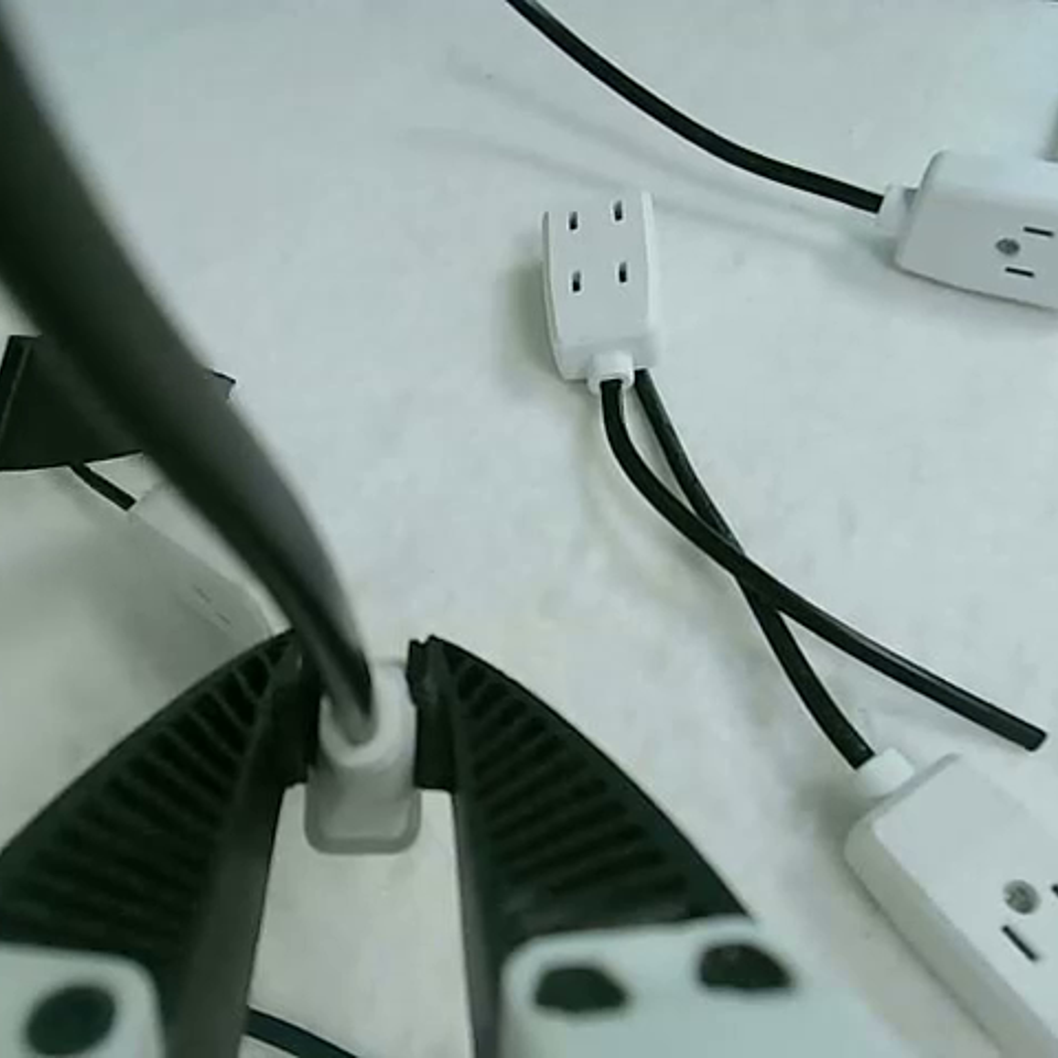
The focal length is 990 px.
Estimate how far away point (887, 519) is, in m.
0.230
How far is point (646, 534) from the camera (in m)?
0.234
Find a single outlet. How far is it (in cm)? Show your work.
Position in the image: (1019, 232)
Endpoints: (991, 295), (1005, 157)
Apparent size = sqrt((1005 - 991)**2 + (295 - 157)**2) = 139 px
True size ~ 3.4 cm
Distance = focal length * true size / apparent size = 990 * 3.4 / 139 = 24.2 cm
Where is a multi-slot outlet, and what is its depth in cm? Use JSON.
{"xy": [600, 274], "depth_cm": 25.1}
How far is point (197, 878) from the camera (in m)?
0.089
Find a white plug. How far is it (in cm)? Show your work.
Position in the image: (358, 801)
Endpoints: (318, 758), (413, 758)
Apparent size = 413 - 318 = 95 px
True size ~ 1.2 cm
Distance = focal length * true size / apparent size = 990 * 1.2 / 95 = 12.5 cm
